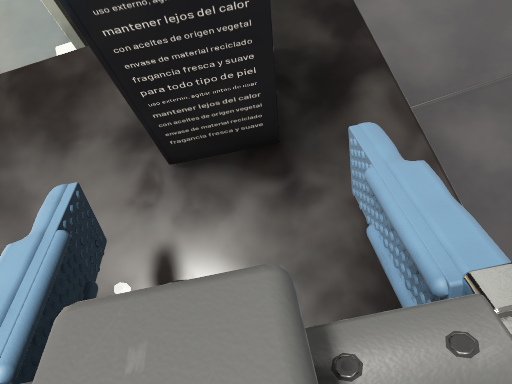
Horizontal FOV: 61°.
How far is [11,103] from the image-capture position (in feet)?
0.825

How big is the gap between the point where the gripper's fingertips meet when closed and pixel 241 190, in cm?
6.4

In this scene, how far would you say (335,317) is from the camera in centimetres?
19.7

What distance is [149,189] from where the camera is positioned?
0.226 meters

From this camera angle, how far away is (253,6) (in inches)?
5.35

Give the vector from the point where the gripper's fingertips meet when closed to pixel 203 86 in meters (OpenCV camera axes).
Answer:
(-0.008, -0.039, 0.012)

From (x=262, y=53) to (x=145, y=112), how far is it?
56 millimetres

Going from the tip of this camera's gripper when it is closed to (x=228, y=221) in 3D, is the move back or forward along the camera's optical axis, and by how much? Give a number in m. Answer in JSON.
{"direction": "forward", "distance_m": 0.059}

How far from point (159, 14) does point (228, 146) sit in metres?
0.096

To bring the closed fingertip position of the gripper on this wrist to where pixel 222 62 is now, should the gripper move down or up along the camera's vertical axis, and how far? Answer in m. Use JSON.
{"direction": "up", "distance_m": 0.045}

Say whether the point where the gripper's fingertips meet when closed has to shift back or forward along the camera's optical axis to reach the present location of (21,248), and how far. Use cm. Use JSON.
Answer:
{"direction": "back", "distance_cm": 3.6}

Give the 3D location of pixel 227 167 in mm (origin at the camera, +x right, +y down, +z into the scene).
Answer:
(-15, -13, 227)

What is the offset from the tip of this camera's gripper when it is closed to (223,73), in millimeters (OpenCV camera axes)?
(0, -43, 7)

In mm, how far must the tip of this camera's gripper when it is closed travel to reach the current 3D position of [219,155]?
74

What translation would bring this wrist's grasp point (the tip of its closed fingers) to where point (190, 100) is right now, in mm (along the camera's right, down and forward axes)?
(-14, -35, 20)

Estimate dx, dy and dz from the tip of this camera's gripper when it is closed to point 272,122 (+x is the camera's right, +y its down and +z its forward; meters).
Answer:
(0.021, -0.031, 0.049)

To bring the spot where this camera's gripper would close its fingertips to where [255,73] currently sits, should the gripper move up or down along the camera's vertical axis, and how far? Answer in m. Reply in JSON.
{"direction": "up", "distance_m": 0.044}

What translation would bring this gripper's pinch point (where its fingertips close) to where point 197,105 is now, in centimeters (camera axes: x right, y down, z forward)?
(-1.2, -3.4, 2.4)

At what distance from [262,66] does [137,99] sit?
0.166 feet

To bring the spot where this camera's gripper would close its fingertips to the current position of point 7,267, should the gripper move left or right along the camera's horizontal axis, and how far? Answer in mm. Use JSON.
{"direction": "left", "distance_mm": 54}
